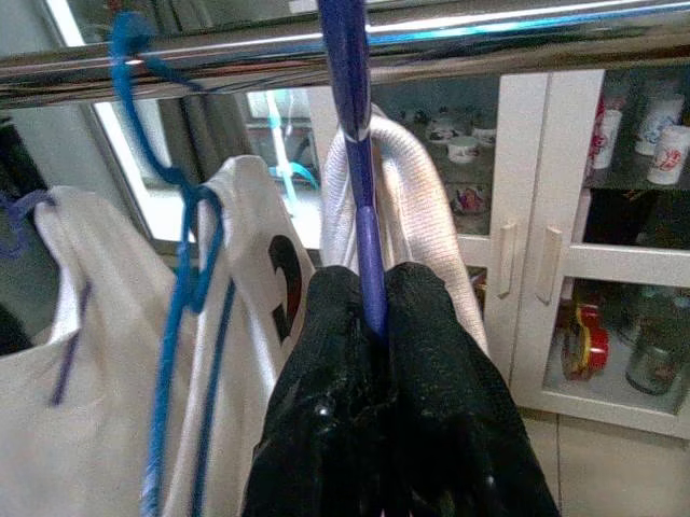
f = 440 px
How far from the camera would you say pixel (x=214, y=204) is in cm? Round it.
23 cm

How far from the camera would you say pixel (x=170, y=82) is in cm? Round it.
17 cm

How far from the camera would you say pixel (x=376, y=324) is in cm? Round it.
8 cm

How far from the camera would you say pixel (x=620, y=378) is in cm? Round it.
91 cm

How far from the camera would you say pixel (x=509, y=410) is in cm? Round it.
6 cm

